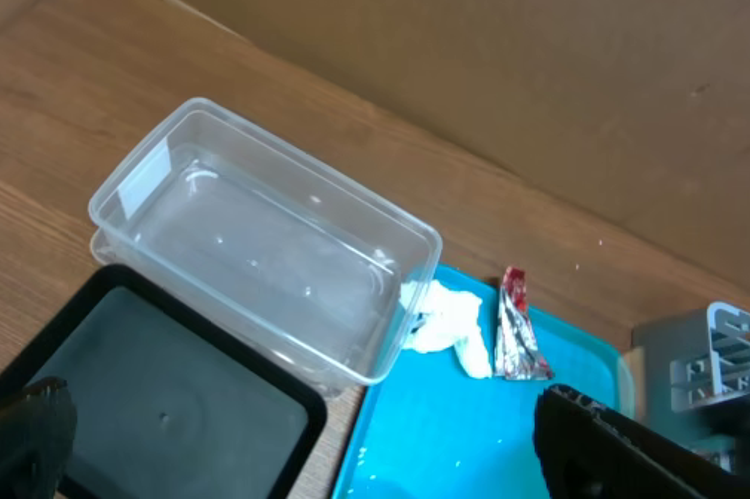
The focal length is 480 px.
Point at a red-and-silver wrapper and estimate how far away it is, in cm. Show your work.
Pixel: (522, 364)
Edge pixels: (524, 271), (524, 379)
Apparent size = 379 − 271 = 108 px
Actual size ≈ 12.6 cm
Distance from the camera = focal length × actual size / apparent size = 480 × 12.6 / 108 = 56.0 cm
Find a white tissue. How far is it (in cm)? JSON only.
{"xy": [449, 308], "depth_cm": 55.7}
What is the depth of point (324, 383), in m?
0.473
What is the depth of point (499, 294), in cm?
57.7
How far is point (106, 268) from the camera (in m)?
0.502
